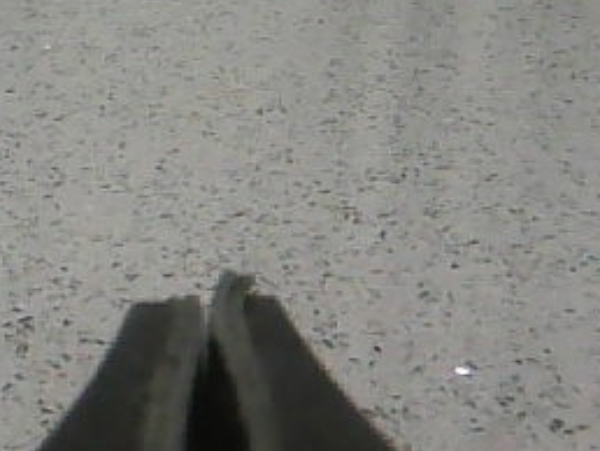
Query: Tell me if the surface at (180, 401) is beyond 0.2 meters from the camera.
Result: no
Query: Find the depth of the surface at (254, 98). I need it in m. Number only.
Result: 0.345
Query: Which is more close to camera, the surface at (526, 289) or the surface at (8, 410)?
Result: surface at (8, 410)
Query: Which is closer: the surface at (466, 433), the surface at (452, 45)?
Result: surface at (466, 433)
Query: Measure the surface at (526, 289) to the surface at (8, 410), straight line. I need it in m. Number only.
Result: 0.117
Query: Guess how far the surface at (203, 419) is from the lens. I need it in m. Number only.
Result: 0.110
